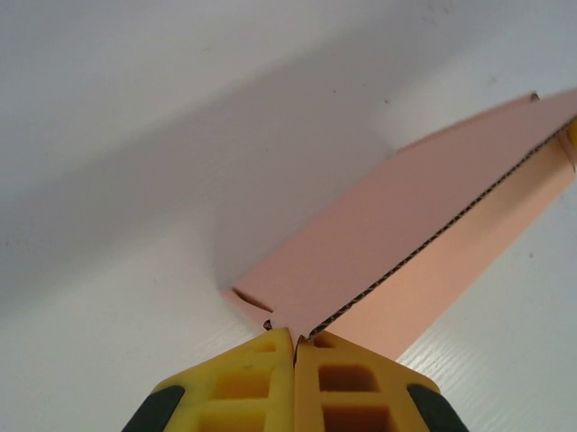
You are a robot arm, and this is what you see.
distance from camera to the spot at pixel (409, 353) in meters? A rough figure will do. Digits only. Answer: 0.23
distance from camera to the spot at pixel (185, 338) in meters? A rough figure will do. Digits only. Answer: 0.20
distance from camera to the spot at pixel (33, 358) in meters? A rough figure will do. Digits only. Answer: 0.18
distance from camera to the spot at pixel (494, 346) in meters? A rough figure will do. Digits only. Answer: 0.24
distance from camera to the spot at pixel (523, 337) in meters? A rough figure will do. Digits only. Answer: 0.25
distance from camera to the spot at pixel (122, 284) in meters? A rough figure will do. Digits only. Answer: 0.20
